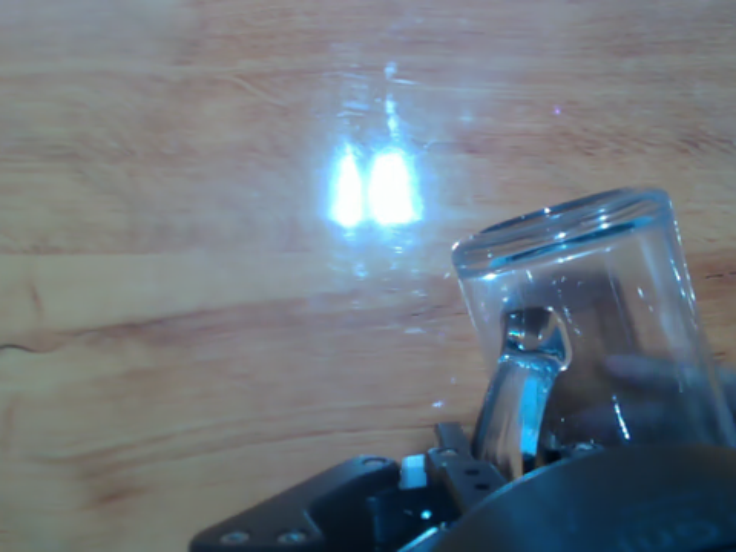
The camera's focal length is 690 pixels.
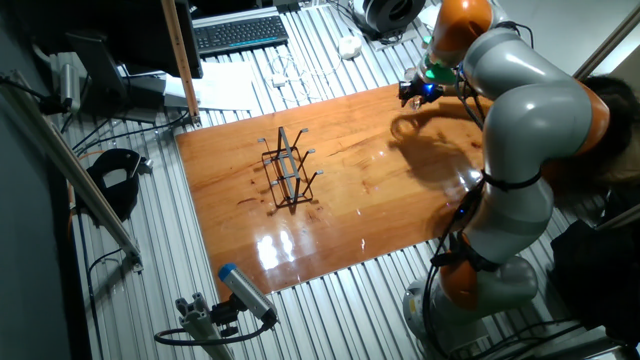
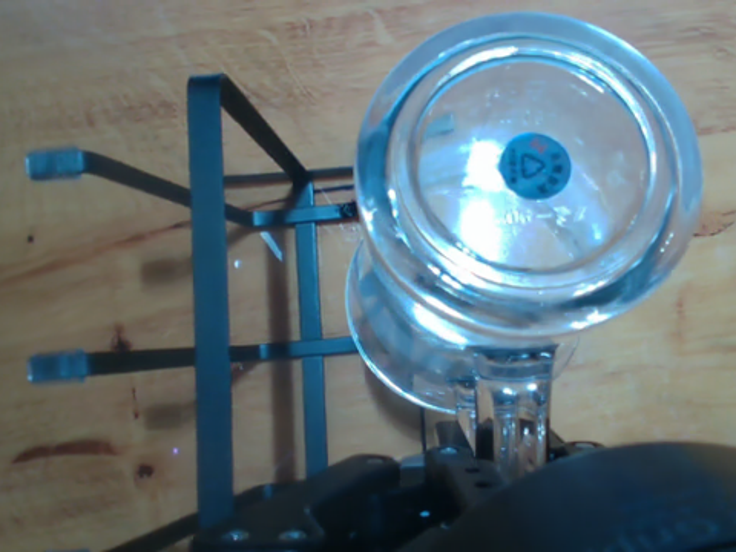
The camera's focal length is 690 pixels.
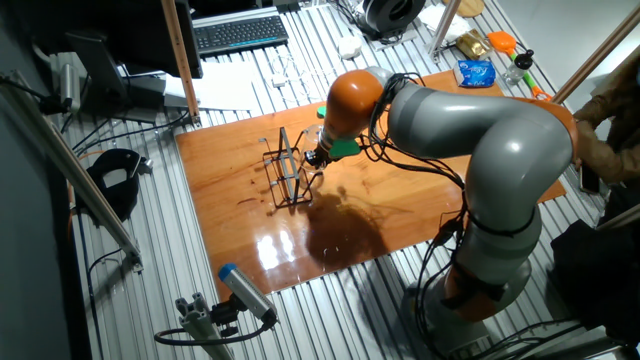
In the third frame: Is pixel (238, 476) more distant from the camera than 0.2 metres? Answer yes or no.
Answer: yes
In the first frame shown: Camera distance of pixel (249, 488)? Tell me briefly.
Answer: 0.387 metres or so.
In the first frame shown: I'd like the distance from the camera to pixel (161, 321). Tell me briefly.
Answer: About 0.392 metres.
